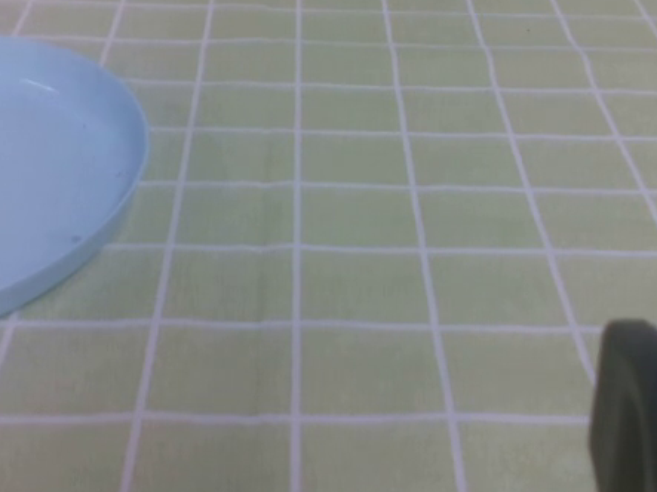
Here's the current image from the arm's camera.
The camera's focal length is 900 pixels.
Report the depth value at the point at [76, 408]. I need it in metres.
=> Relative to the camera, the point at [76, 408] sits at a depth of 0.294 m.
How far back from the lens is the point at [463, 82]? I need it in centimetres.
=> The distance from the camera to the point at [463, 82] is 46.4 cm.
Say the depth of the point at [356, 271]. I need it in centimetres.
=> The point at [356, 271] appears at a camera distance of 35.0 cm.
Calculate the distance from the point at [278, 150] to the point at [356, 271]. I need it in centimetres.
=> The segment joining the point at [278, 150] and the point at [356, 271] has a length of 8.6 cm.
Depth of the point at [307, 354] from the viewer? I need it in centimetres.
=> The range from the camera to the point at [307, 354] is 31.7 cm.
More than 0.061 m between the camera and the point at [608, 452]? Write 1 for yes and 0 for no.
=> 1
